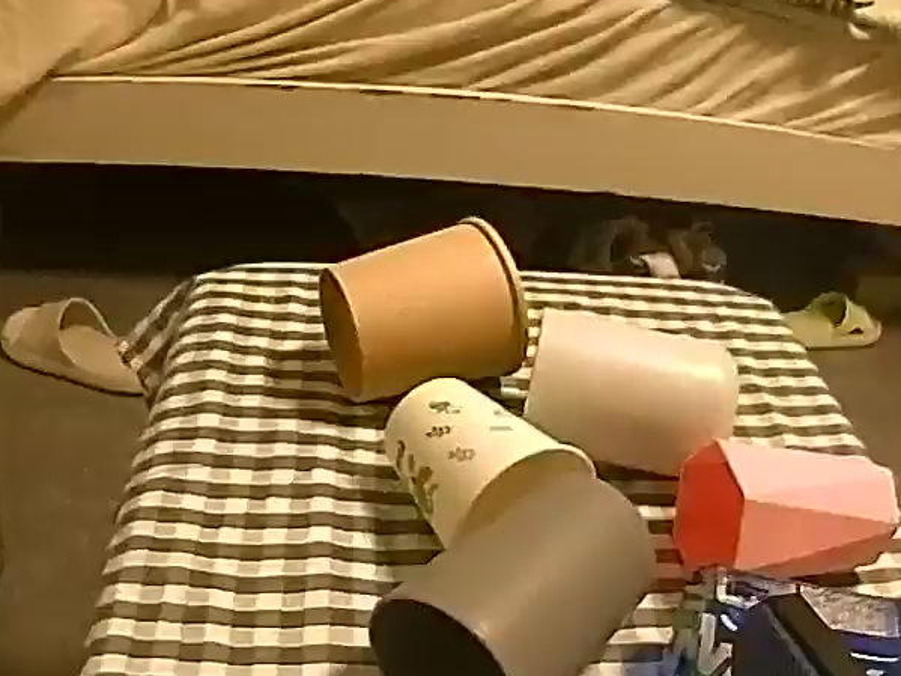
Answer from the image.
Which horizontal direction in the frame leads the white cup at 638,395 to the brown paper cup at 438,306?

left

Imagine the robot picked up the grey cup at 504,619 and placed it at the brown paper cup at 438,306. Would it have moved the object closer to the camera or farther from the camera?

farther

On the screen, to get to the brown paper cup at 438,306, which vertical direction does the grey cup at 504,619 need to take?

up

